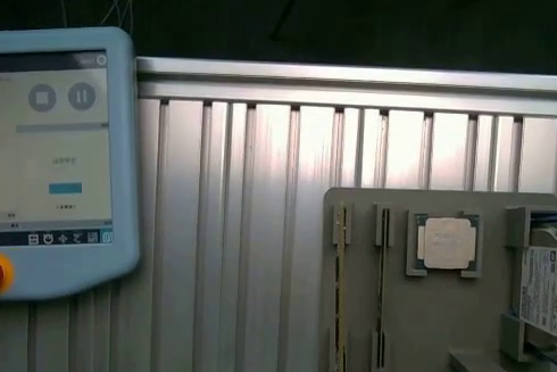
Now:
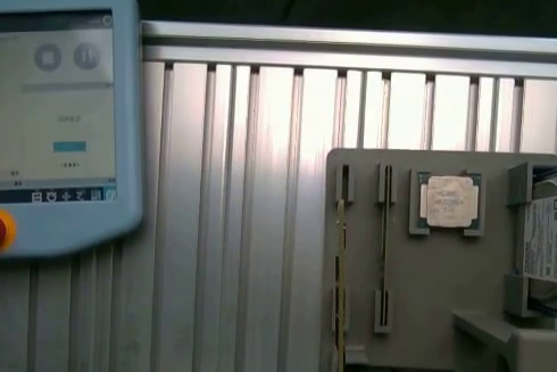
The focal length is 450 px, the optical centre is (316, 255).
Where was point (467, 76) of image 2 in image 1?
[466, 114]
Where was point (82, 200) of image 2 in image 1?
[79, 243]
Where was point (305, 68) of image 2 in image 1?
[302, 105]
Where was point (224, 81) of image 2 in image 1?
[220, 117]
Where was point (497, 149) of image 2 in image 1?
[495, 185]
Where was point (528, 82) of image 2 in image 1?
[527, 119]
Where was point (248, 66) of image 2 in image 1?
[244, 103]
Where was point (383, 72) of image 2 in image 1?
[381, 109]
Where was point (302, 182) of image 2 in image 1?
[300, 216]
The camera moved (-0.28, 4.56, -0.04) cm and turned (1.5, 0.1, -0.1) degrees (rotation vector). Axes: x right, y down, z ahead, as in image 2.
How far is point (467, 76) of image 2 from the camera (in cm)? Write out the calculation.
Same point in image 1: (466, 114)
Lens distortion: small
Corrected for the turn = (466, 114) rotated by (-1.5, -0.1, 0.1) degrees = (464, 127)
Parallax in y = 127 - 76 = 51 px
Pixels from centre = 127 - 255 = -128 px
Depth = (focal length × move down - pixels from centre × move ahead) / parallax = (450 × 4.56 - (-128) × (-0.04)) / 51 = (2052 - 5.12) / 51 = 2046.88 / 51 = 40.1 cm
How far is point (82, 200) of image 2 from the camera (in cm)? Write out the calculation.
Same point in image 1: (79, 243)
Lens distortion: small
Corrected for the turn = (79, 243) rotated by (-1.5, -0.1, 0.1) degrees = (78, 254)
Parallax in y = 254 - 200 = 54 px
Pixels from centre = 254 - 255 = -1 px
Depth = (focal length × move down - pixels from centre × move ahead) / parallax = (450 × 4.56 - (-1) × (-0.04)) / 54 = (2052 - 0.04) / 54 = 2051.96 / 54 = 38.0 cm
